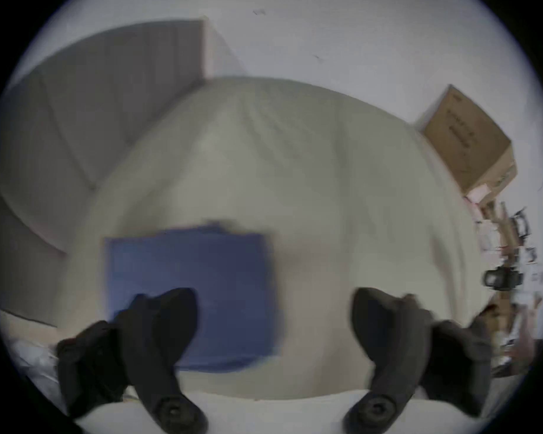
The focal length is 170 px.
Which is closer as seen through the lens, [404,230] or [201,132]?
[404,230]

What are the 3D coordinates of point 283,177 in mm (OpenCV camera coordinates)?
(21, -71, 292)

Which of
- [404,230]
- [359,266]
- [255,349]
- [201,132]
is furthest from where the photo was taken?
[201,132]

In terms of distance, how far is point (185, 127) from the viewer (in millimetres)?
336

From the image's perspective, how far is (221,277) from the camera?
18.9 centimetres

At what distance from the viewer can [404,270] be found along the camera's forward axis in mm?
241

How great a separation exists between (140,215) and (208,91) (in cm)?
51.9

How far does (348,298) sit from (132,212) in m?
0.36

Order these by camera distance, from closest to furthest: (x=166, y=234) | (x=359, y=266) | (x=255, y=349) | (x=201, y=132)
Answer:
(x=255, y=349) < (x=166, y=234) < (x=359, y=266) < (x=201, y=132)

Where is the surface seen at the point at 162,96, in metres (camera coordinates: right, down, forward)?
(-0.360, -0.397, 0.378)

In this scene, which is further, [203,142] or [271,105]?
[271,105]

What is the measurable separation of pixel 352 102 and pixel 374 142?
1.261ft

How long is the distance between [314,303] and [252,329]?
0.09 m

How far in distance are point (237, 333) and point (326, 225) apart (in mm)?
202

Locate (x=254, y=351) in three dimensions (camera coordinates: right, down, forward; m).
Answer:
(-0.021, 0.158, 0.154)

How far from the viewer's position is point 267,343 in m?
0.16

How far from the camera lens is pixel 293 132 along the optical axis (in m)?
0.37

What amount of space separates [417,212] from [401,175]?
4.95 inches

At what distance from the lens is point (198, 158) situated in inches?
11.31

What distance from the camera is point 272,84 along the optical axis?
0.57 metres

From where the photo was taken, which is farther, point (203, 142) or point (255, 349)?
point (203, 142)

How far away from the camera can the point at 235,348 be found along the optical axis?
0.502ft

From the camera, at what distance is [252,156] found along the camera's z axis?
30.9 cm
